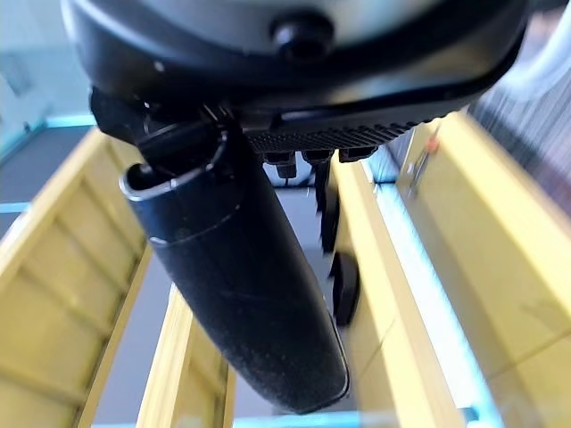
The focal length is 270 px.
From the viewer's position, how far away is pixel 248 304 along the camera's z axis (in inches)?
2.82

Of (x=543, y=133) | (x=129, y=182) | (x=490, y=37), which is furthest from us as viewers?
(x=543, y=133)

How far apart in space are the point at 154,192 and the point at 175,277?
2.5 cm

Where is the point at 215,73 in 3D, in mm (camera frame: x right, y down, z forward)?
(-12, -26, 47)

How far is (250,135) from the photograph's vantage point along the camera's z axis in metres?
0.07

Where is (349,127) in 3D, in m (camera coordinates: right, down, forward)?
(0.015, -0.023, 0.066)

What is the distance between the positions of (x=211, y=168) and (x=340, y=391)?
104mm

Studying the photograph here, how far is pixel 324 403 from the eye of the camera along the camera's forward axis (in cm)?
10.7

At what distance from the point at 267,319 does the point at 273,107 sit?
0.176ft

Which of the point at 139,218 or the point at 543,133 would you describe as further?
the point at 543,133

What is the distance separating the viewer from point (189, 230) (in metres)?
0.06

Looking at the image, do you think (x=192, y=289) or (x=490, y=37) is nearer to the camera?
(x=490, y=37)

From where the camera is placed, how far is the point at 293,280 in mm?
75

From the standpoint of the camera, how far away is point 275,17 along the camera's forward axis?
0.137ft

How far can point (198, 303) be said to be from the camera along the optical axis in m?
0.07

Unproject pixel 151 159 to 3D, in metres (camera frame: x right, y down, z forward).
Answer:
(-0.030, -0.014, 0.060)

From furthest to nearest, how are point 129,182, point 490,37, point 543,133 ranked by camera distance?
point 543,133
point 129,182
point 490,37

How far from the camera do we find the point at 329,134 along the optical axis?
0.230 feet

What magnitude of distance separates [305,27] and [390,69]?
17 millimetres

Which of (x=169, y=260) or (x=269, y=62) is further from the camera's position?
(x=169, y=260)

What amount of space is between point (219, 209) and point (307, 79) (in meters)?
0.03

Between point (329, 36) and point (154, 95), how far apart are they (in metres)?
0.03

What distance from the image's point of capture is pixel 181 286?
0.253 ft
